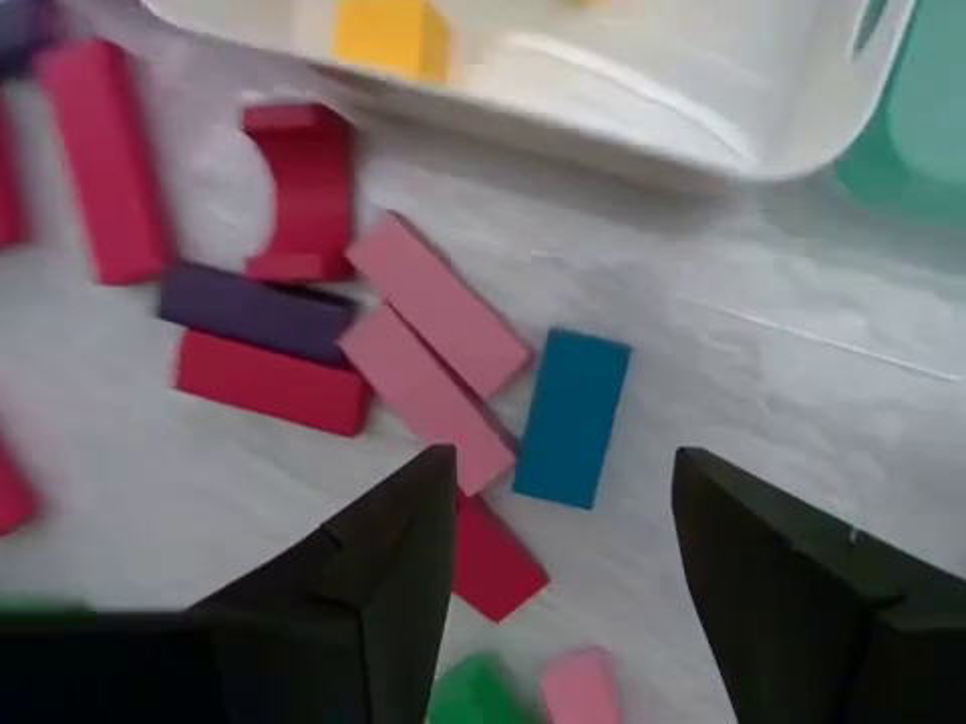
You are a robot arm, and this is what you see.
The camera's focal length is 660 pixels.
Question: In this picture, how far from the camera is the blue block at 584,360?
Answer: approximately 230 mm

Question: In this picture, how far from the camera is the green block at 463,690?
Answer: approximately 243 mm

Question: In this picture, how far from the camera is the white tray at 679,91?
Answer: approximately 225 mm

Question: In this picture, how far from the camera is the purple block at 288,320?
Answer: approximately 244 mm

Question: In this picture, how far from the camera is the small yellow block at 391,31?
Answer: approximately 208 mm

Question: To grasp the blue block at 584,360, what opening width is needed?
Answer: approximately 28 mm

